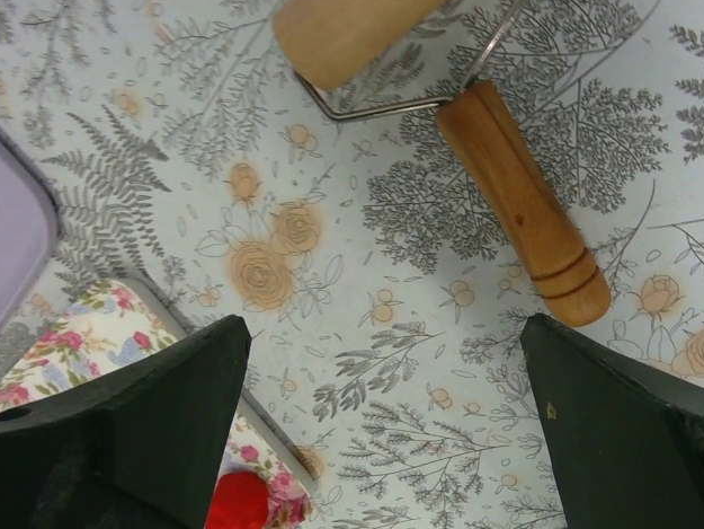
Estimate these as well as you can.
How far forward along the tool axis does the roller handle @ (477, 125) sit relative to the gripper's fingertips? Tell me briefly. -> Approx. 0.088 meters.
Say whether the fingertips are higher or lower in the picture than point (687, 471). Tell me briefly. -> The fingertips are higher in the picture.
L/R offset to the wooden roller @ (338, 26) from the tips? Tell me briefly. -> Something like 0.018 meters left.
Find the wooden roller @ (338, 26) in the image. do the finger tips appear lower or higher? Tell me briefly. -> In the image, the finger tips appear lower than the wooden roller @ (338, 26).
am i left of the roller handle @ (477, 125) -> yes
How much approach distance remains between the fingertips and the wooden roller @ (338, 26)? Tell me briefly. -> Estimated 0.110 meters.
